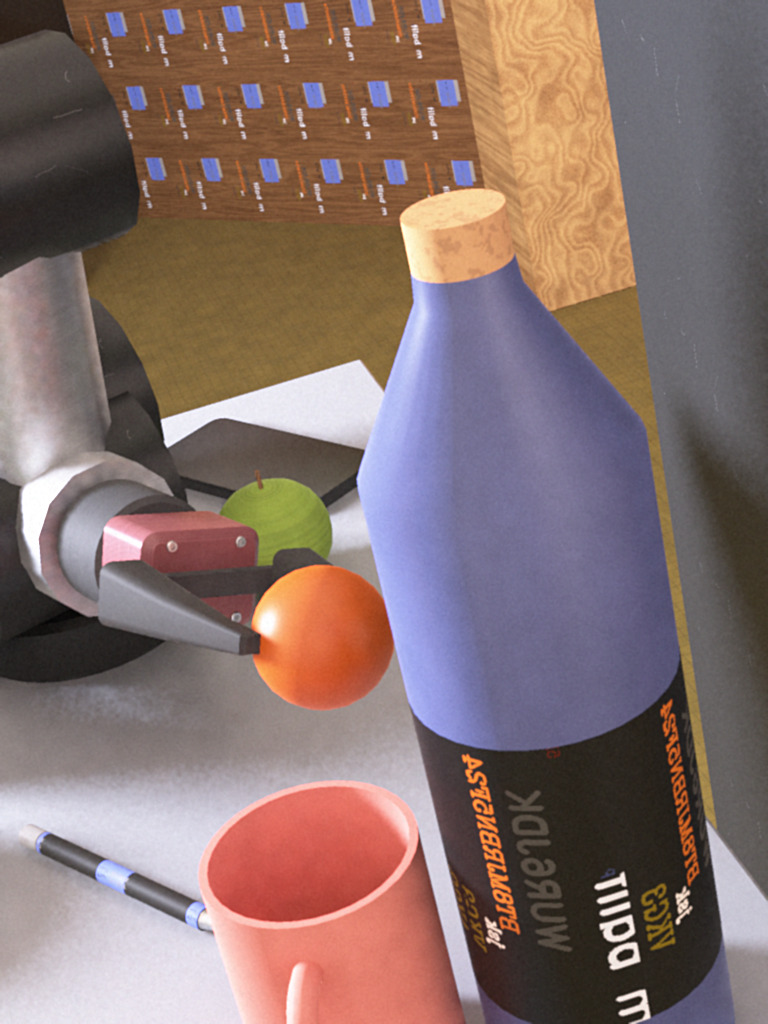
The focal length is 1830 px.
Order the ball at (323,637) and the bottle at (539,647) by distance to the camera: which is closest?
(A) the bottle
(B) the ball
(A) the bottle
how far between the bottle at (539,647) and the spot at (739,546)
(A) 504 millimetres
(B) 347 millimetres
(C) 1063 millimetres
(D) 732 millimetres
(D) 732 millimetres
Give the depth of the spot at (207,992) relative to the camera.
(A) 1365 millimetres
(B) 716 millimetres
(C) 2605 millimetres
(B) 716 millimetres
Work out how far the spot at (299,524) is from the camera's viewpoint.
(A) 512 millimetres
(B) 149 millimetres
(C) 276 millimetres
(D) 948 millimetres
(D) 948 millimetres
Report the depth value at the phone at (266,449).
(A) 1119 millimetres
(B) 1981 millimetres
(A) 1119 millimetres
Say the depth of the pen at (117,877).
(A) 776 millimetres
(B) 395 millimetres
(A) 776 millimetres
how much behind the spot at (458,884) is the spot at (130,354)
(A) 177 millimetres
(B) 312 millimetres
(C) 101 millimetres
(B) 312 millimetres
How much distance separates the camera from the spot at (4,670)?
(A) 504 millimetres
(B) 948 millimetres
(B) 948 millimetres
